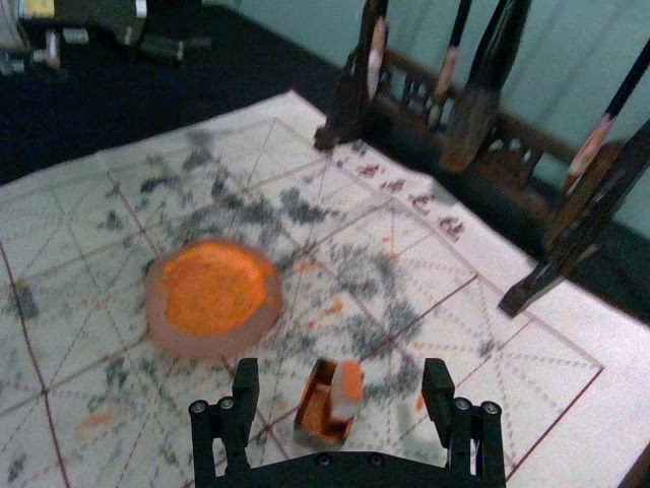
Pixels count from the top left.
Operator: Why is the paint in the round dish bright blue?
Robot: It's actually orange.
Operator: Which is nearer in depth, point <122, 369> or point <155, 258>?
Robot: point <122, 369>
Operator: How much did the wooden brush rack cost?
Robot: The photo can't tell me that.
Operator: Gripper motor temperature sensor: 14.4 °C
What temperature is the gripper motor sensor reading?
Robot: 14.4 °C
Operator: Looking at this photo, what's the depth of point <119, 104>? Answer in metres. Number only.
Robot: 0.484
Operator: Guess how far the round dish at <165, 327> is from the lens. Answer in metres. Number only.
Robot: 0.258
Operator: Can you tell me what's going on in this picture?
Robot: A gripper is positioned over a gridded white sheet with dark and orange smudges, holding a round dish of orange paint, a small open container with a block, and a wooden rack of hanging brushes.
